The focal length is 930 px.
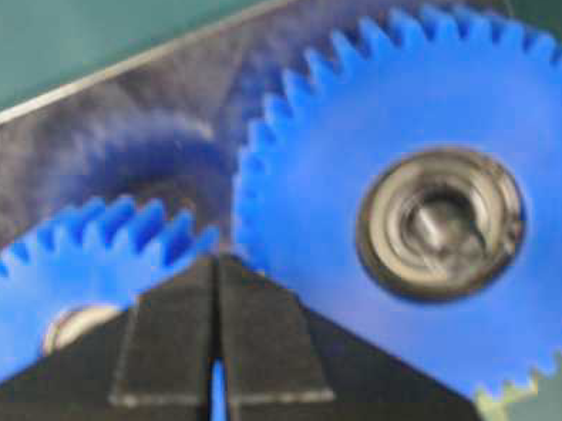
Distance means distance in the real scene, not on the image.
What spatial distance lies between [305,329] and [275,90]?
0.357ft

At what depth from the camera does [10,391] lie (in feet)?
0.300

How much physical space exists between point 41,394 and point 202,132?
130 millimetres

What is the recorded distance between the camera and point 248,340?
11.3 centimetres

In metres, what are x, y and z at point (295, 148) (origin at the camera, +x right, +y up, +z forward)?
(0.003, 0.012, 0.181)

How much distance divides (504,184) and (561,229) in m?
0.015

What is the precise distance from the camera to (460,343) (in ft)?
0.643

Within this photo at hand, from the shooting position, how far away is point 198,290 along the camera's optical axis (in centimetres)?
13.2

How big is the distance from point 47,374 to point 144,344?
0.047 ft

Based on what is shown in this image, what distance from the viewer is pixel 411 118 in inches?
7.10

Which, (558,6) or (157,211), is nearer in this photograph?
(157,211)

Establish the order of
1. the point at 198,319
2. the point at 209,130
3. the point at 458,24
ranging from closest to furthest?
the point at 198,319
the point at 458,24
the point at 209,130

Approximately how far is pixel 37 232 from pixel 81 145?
0.039m

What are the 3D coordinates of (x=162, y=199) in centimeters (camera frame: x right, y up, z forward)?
(-2.8, 0.3, 22.0)

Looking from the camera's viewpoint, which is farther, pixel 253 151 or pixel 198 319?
pixel 253 151

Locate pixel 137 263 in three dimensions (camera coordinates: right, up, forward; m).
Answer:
(-0.028, -0.010, 0.177)

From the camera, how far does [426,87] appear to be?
178mm

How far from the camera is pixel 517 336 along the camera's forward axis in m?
0.197

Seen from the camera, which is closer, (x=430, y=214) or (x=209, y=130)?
(x=430, y=214)

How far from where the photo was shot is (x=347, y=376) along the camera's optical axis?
9.9 centimetres

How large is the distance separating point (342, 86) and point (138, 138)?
0.058m

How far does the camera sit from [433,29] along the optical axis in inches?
7.01

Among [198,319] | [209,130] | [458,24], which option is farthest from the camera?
[209,130]
